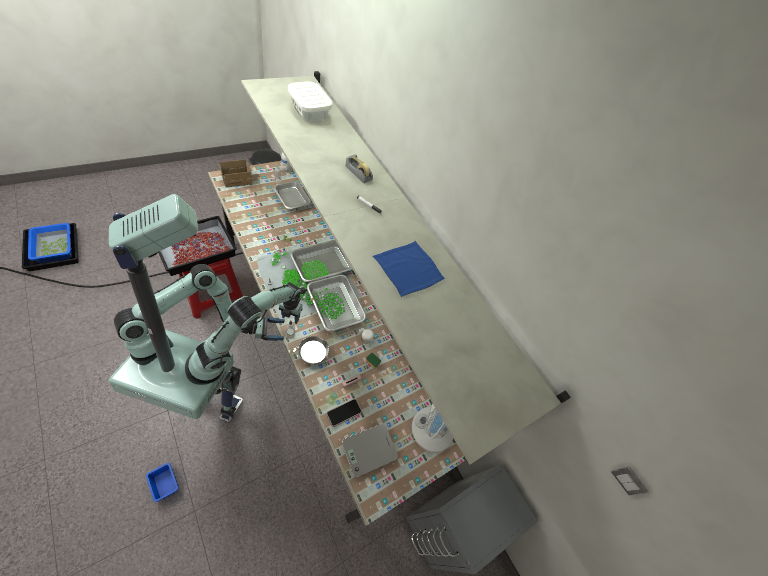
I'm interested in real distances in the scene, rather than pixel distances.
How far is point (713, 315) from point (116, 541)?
2.655 meters

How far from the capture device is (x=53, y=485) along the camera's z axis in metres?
1.951

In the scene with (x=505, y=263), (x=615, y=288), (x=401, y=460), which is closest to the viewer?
(x=615, y=288)

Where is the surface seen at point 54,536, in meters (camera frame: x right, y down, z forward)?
(-1.628, 1.227, 1.842)

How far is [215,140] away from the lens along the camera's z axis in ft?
11.428

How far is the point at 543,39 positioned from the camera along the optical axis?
1068mm

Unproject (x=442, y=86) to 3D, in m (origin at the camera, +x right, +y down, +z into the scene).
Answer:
(0.229, -0.790, 1.461)

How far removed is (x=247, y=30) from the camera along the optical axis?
2906 mm

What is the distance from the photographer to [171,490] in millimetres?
2041

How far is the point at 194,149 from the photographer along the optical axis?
3.452 metres

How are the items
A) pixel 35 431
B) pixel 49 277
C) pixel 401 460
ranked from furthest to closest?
pixel 49 277 > pixel 35 431 > pixel 401 460

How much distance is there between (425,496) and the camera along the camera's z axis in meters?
2.293

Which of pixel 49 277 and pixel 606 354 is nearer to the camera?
pixel 606 354

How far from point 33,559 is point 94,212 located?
2306 millimetres

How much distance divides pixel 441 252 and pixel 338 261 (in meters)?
0.801

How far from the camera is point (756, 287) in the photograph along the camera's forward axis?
0.830 metres

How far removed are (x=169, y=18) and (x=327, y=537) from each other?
3527 mm

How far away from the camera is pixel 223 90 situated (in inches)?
124.75

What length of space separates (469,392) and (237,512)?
1590 mm

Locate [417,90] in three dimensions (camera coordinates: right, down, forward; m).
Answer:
(0.143, -0.844, 1.593)

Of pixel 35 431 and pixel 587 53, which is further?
pixel 35 431

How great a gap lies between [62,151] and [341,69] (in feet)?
8.040
